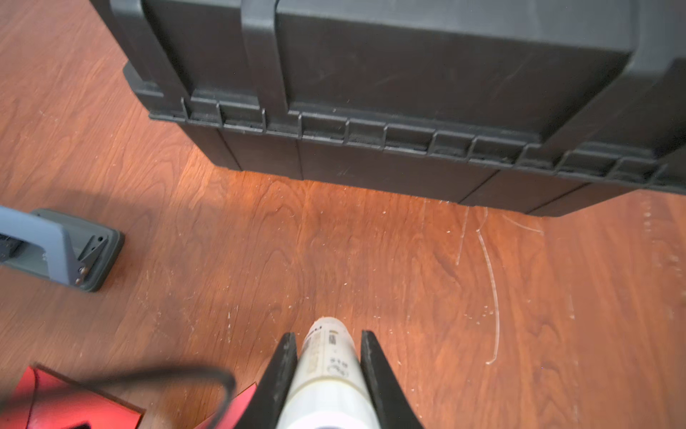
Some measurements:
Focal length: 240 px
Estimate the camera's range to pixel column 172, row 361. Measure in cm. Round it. 20 cm
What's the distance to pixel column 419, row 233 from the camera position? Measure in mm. 249 mm
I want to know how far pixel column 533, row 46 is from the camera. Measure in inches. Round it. 4 in
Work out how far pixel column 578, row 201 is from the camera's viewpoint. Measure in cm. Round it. 21 cm
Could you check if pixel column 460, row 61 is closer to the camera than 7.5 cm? no
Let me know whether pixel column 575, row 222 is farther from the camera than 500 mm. no
